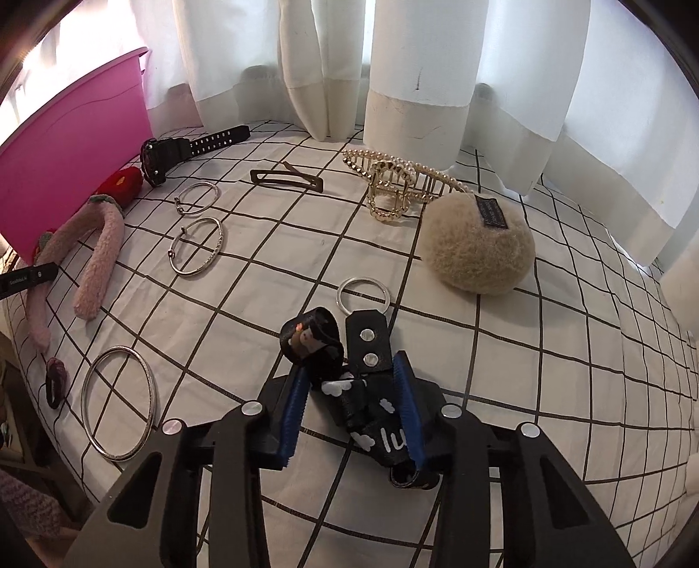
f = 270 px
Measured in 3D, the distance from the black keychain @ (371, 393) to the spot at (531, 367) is 10 cm.
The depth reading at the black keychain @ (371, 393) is 10 cm.
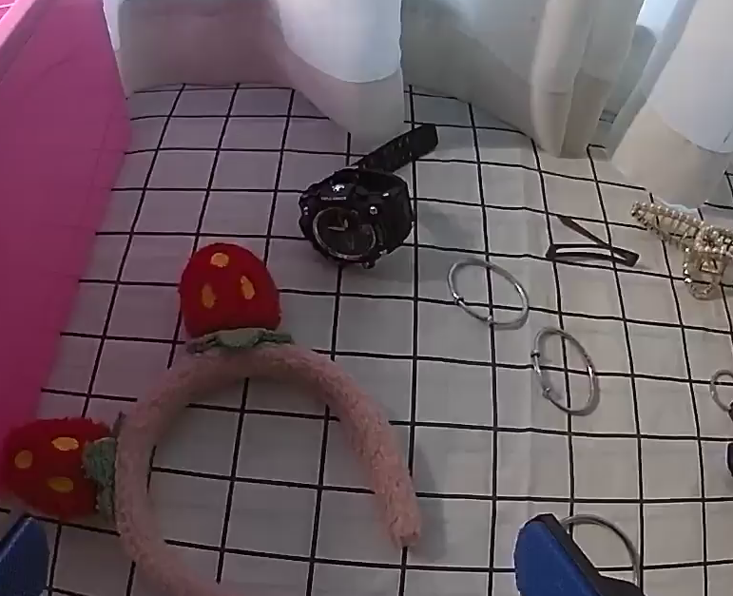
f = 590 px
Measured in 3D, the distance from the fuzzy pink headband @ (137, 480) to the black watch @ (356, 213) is 19 cm.
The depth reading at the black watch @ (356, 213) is 32 cm.
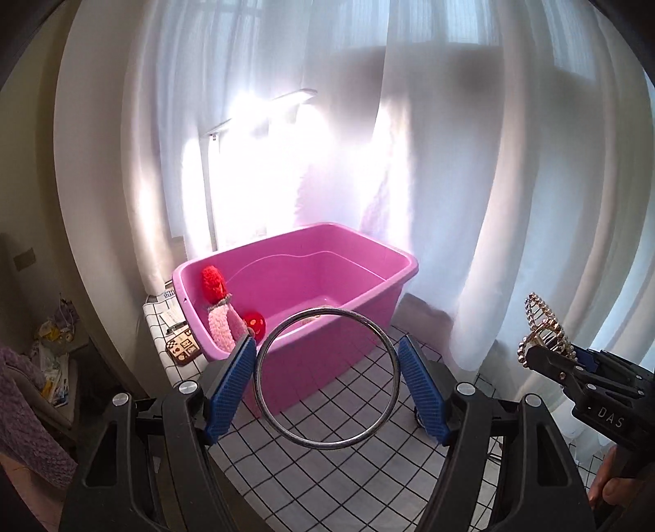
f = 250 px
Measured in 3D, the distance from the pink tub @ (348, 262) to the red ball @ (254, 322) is 23 cm.
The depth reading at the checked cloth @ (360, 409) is 36 cm.
